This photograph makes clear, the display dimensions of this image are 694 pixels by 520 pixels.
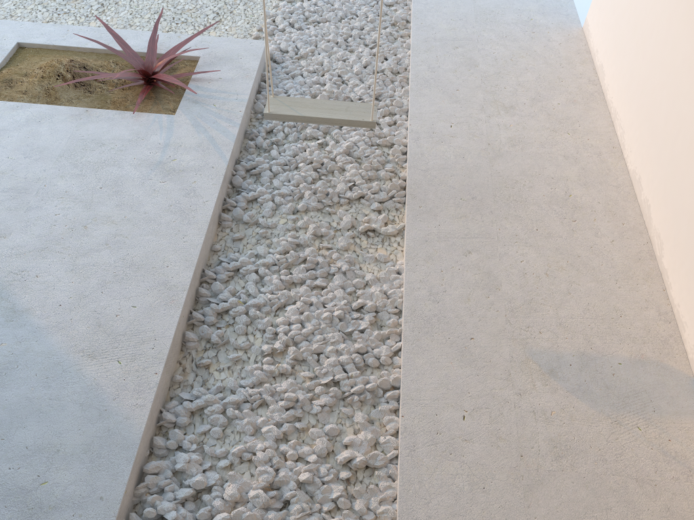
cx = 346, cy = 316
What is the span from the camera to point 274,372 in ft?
7.18

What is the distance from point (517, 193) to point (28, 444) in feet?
7.35

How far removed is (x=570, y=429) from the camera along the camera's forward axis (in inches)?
81.0

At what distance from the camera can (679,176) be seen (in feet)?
8.00

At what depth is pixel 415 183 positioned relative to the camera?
280cm

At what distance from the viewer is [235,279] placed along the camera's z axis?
2.47 meters

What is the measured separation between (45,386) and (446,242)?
1644mm

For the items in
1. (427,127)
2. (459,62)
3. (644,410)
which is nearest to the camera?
(644,410)

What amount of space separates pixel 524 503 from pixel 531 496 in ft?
0.11

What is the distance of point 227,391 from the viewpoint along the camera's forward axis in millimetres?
2154

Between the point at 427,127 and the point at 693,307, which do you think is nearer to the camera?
the point at 693,307

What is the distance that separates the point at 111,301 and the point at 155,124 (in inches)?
43.5

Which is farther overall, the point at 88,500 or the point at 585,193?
the point at 585,193

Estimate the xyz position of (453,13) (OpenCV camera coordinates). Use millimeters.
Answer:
(682, -1934, 3820)

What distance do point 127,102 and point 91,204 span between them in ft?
2.60

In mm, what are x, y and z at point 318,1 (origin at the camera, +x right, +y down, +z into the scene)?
(-183, -2051, 3886)

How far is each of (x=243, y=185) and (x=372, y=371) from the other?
1.14 meters

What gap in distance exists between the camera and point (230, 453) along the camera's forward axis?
6.53 ft

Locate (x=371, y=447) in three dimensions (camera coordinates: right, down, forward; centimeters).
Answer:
(8, 45, 204)

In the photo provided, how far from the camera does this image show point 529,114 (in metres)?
3.18

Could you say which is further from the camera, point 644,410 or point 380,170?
point 380,170

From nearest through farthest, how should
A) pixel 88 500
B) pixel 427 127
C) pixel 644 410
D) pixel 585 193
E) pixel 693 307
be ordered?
pixel 88 500 → pixel 644 410 → pixel 693 307 → pixel 585 193 → pixel 427 127

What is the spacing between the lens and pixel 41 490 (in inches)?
70.7
